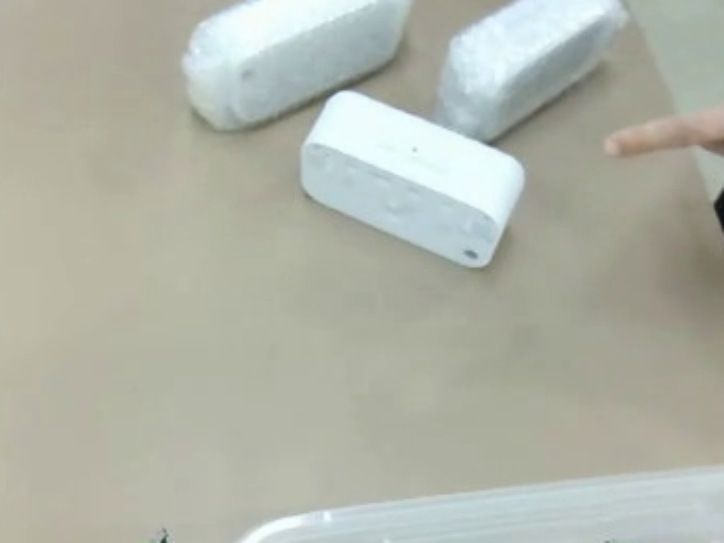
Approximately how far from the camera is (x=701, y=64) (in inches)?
76.31

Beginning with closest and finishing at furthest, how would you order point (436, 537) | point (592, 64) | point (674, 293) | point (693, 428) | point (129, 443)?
1. point (436, 537)
2. point (129, 443)
3. point (693, 428)
4. point (674, 293)
5. point (592, 64)

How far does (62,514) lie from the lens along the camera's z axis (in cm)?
40.2

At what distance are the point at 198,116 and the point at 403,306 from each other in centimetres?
21.1

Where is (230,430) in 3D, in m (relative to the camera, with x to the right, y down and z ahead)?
(-0.077, 0.092, 0.436)

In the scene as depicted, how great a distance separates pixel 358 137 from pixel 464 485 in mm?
216

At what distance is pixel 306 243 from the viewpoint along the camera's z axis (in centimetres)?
50.3

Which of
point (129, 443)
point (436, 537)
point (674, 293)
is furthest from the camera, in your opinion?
point (674, 293)

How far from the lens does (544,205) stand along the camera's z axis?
533mm

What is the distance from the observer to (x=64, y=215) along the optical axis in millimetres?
502

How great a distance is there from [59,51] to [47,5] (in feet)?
0.220

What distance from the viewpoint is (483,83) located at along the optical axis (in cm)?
49.1

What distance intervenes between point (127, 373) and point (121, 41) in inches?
11.54

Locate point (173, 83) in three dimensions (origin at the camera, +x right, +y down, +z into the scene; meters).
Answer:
(-0.144, -0.147, 0.567)

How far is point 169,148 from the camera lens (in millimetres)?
536

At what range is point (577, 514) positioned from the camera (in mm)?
342

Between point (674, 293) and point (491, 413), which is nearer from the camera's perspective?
point (491, 413)

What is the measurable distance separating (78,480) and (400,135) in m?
0.282

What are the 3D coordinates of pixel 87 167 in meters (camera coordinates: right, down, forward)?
(-0.196, -0.077, 0.524)

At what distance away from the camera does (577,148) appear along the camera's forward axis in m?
0.564

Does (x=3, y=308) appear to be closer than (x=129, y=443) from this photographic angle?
No

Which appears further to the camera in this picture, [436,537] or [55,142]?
[55,142]

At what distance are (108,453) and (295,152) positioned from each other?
0.804 feet
